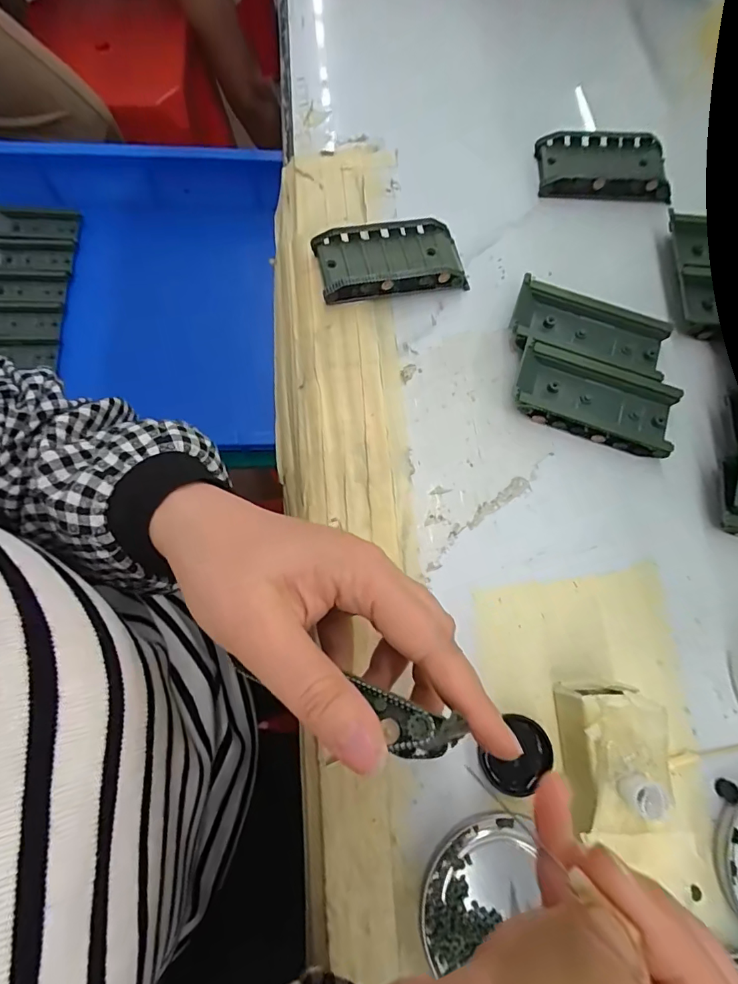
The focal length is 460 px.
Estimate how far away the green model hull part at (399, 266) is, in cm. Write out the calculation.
Edges: (319, 267), (458, 252)
Actual size ~ 9.0 cm
Apparent size = sqrt((458 - 319)**2 + (267 - 252)**2) = 140 px
Distance from the camera = focal length * actual size / apparent size = 460 * 9.0 / 140 = 29.6 cm
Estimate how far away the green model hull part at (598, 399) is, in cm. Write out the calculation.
Edges: (517, 375), (667, 424)
Actual size ~ 9.5 cm
Apparent size = sqrt((667 - 517)**2 + (424 - 375)**2) = 158 px
Distance from the camera = focal length * actual size / apparent size = 460 * 9.5 / 158 = 27.7 cm
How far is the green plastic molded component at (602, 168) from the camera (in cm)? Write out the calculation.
Edges: (536, 163), (665, 168)
Actual size ~ 9.2 cm
Apparent size = sqrt((665 - 536)**2 + (168 - 163)**2) = 129 px
Distance from the camera = focal length * actual size / apparent size = 460 * 9.2 / 129 = 32.8 cm
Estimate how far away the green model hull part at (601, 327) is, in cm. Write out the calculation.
Edges: (514, 307), (665, 340)
Actual size ~ 9.8 cm
Apparent size = sqrt((665 - 514)**2 + (340 - 307)**2) = 155 px
Distance from the camera = focal length * actual size / apparent size = 460 * 9.8 / 155 = 29.1 cm
